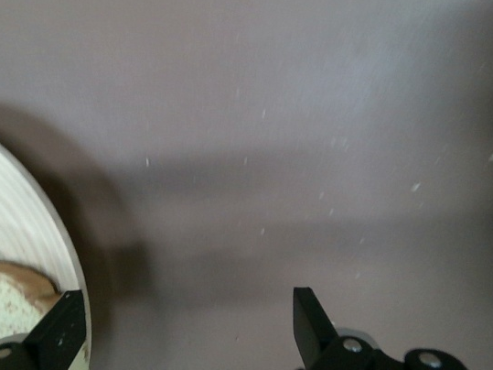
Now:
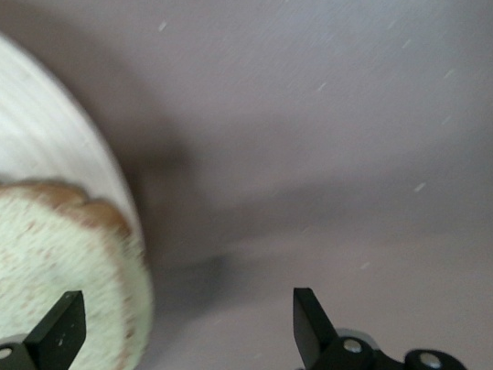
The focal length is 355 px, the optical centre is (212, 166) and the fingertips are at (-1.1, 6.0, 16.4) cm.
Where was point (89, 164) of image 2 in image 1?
[61, 263]
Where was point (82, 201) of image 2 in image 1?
[50, 292]
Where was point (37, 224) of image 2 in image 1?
[13, 306]
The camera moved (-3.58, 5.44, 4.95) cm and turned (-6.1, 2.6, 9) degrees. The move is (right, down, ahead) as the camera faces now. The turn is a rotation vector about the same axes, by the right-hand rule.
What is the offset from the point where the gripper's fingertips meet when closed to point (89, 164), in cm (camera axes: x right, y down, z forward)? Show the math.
Same point in image 1: (61, 263)
Lens distortion: small
With the camera's turn undone = (61, 263) rotated by (6.1, -2.6, -9) degrees = (60, 248)
Parallax in y = 248 − 164 = 84 px
Pixels from centre = 248 − 166 = 82 px
Depth = (focal length × move down − pixels from centre × move ahead) ÷ parallax = (355 × 5.44 − 82 × 4.95) ÷ 84 = (1931.2 − 405.9) ÷ 84 = 1525.3 ÷ 84 = 18.2 cm
Right of the camera = (x − centre x) × depth ÷ focal length = (89 − 212) × 18.2 ÷ 355 = -6.3 cm
Down from the camera = (y − centre y) × depth ÷ focal length = (164 − 166) × 18.2 ÷ 355 = -0.1 cm
From the fingertips = (right, down, depth) − fingertips = (-6.3, -0.1, 18.2) − (-1.1, 6.0, 16.4) = (-5.2, -6.1, 1.8) cm
Between the fingers? no
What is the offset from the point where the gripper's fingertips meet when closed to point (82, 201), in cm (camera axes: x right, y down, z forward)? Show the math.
Same point in image 1: (50, 292)
Lens distortion: small
With the camera's turn undone = (50, 292) rotated by (6.1, -2.6, -9) degrees = (55, 277)
Parallax in y = 277 − 201 = 76 px
Pixels from centre = 277 − 166 = 111 px
Depth = (focal length × move down − pixels from centre × move ahead) ÷ parallax = (355 × 5.44 − 111 × 4.95) ÷ 76 = (1931.2 − 549.45) ÷ 76 = 1381.75 ÷ 76 = 18.2 cm
Right of the camera = (x − centre x) × depth ÷ focal length = (82 − 212) × 18.2 ÷ 355 = -6.7 cm
Down from the camera = (y − centre y) × depth ÷ focal length = (201 − 166) × 18.2 ÷ 355 = 1.8 cm
From the fingertips = (right, down, depth) − fingertips = (-6.7, 1.8, 18.2) − (-1.1, 6.0, 16.4) = (-5.6, -4.2, 1.8) cm
Between the fingers? no
